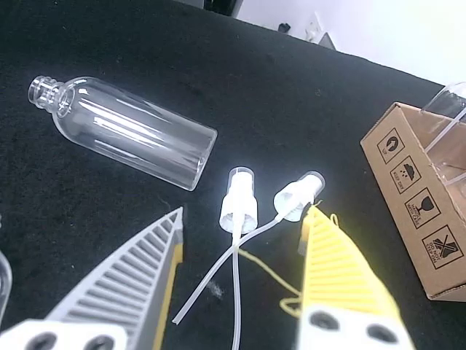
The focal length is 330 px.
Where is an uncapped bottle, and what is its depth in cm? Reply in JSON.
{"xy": [132, 131], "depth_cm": 20.5}
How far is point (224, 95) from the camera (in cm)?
31.0
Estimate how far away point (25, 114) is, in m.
0.225
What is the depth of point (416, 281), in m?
0.240
